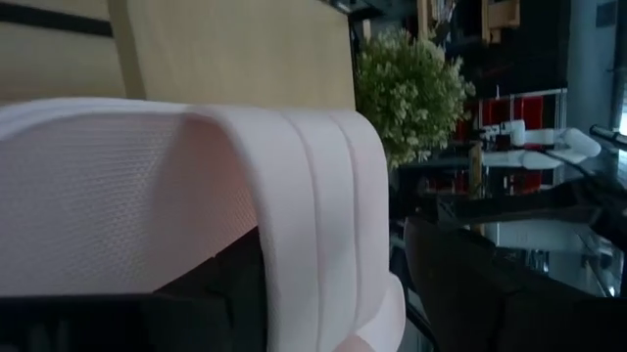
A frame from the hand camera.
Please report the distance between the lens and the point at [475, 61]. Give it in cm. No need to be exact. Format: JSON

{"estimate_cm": 351}

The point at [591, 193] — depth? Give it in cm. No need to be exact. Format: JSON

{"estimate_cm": 49}

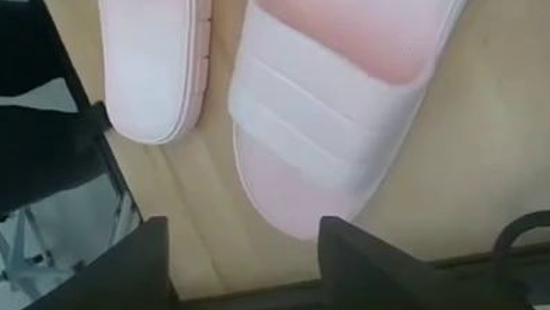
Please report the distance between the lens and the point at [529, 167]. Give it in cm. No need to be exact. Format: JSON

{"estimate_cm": 23}

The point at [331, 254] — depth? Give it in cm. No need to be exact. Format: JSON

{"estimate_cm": 10}

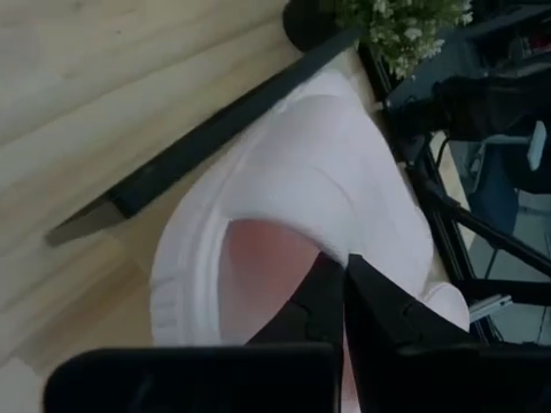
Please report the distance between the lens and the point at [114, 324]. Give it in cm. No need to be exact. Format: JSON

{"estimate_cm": 31}

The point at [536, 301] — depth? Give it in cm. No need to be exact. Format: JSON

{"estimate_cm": 61}

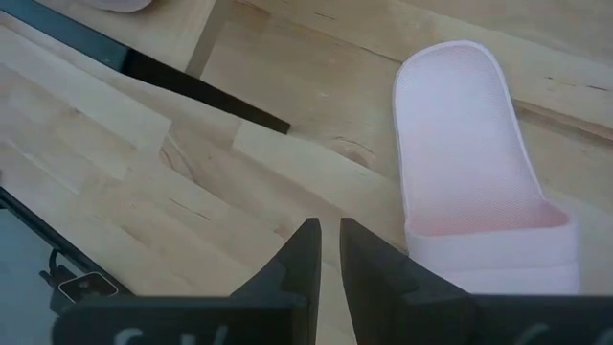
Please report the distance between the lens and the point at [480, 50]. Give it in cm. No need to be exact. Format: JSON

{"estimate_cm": 21}

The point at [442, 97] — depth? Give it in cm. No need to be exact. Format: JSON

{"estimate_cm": 22}

